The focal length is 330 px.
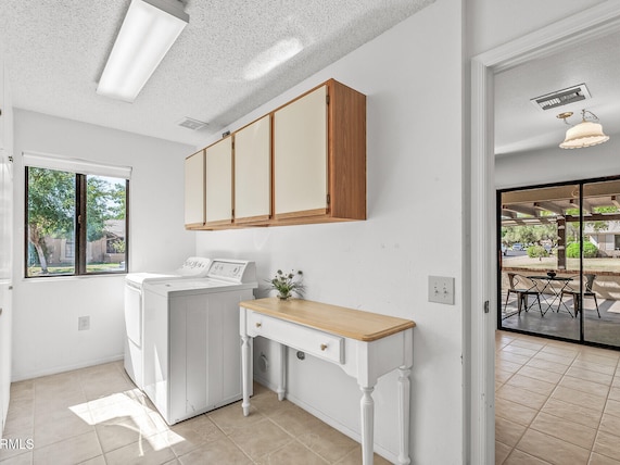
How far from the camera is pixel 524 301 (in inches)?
195

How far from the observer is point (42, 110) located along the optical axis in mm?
2944

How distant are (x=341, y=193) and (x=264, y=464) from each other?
5.28 feet

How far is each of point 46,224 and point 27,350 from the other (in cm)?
117

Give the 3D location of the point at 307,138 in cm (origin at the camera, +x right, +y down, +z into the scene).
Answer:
(-1, -57, 197)

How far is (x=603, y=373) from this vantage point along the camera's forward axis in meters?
3.20

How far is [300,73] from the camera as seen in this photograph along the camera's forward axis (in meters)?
2.40

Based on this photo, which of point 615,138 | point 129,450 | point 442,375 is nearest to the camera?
point 442,375

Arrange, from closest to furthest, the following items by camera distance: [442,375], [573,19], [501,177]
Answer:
[573,19] < [442,375] < [501,177]

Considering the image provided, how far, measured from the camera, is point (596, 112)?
125 inches

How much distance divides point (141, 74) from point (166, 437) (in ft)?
8.00

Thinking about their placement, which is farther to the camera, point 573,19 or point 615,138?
point 615,138

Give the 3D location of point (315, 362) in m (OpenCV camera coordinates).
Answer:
(0.04, 0.95, 2.39)

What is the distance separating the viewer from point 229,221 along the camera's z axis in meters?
2.71

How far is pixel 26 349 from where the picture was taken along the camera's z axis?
293cm

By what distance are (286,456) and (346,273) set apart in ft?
3.78

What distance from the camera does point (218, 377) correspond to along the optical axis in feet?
8.16

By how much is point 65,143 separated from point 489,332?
151 inches

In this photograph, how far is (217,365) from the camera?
2.48 metres

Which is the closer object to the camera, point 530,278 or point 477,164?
point 477,164

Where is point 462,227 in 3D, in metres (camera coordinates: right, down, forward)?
(0.75, -0.02, 1.61)

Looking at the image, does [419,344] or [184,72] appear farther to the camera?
[184,72]

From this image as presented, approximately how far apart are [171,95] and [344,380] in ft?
8.43
